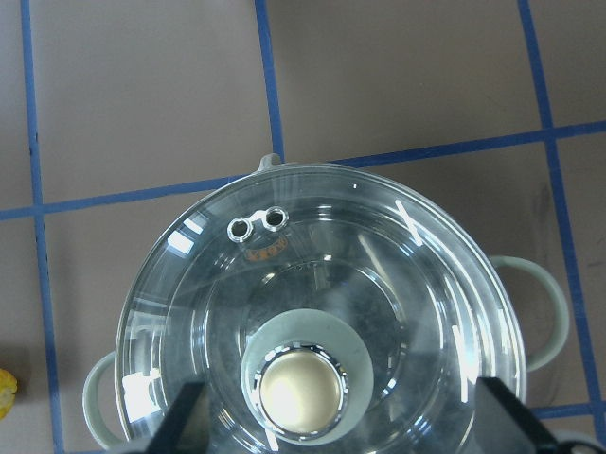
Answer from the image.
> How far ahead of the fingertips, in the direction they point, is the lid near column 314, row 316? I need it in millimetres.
70 mm
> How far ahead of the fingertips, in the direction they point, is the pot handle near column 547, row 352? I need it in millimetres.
97 mm
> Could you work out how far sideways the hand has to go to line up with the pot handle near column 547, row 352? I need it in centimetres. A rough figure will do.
right by 13 cm
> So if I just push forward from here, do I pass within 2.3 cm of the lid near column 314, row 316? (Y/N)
Y
